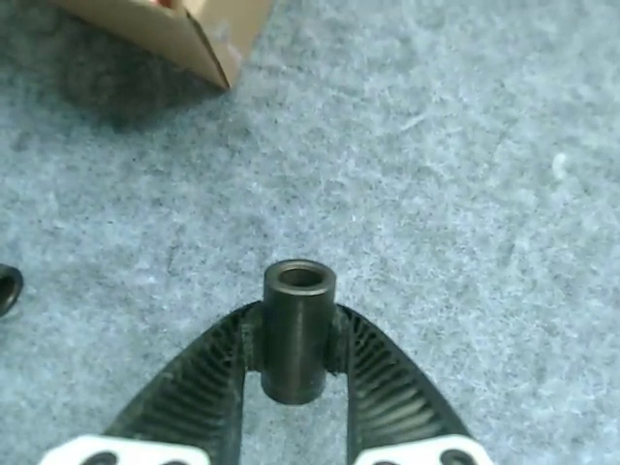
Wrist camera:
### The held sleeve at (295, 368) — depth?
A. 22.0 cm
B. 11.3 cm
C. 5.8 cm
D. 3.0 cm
B.

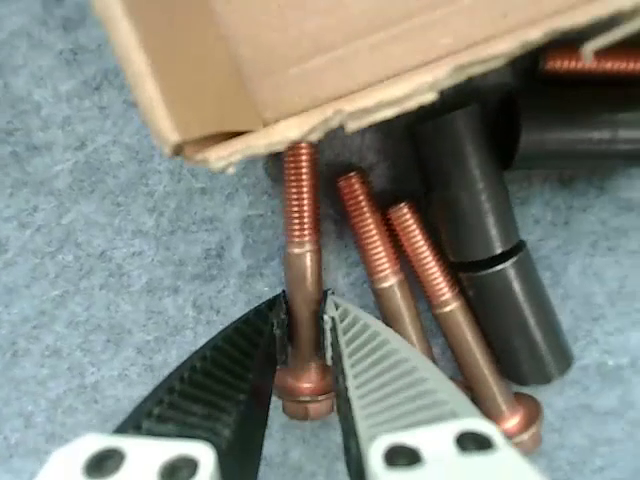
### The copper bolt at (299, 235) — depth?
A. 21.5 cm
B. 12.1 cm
B.

